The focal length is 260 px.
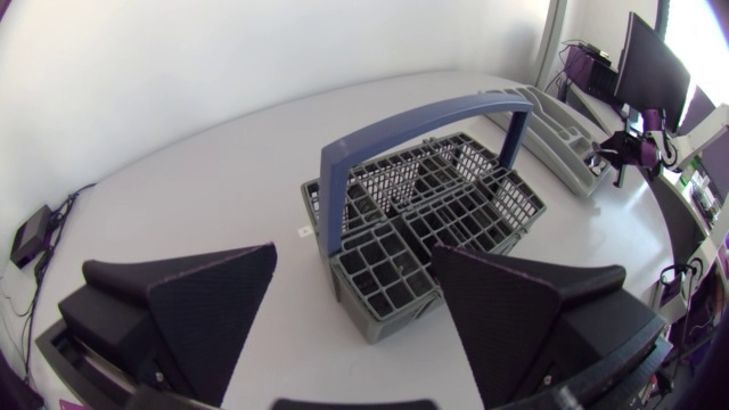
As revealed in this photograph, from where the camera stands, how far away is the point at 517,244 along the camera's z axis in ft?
1.06

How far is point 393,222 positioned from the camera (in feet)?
0.70

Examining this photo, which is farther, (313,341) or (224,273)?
(313,341)

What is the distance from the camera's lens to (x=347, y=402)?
0.20 m

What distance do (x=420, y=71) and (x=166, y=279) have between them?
0.87 m

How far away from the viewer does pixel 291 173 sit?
0.43m

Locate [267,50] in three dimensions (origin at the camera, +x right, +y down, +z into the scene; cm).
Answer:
(-19.8, -30.9, 51.0)

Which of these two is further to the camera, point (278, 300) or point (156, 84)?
point (156, 84)

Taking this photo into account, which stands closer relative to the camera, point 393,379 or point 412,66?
point 393,379

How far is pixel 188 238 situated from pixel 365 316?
31.2cm

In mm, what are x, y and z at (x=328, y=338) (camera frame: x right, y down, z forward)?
(-28, 168, 247)

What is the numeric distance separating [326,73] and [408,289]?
0.60 metres

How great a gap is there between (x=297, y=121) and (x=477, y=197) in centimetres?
42.1

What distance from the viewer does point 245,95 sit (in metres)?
0.55

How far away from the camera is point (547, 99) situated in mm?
589

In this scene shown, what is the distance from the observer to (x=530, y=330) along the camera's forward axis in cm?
4.5

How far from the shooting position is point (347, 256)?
190 millimetres
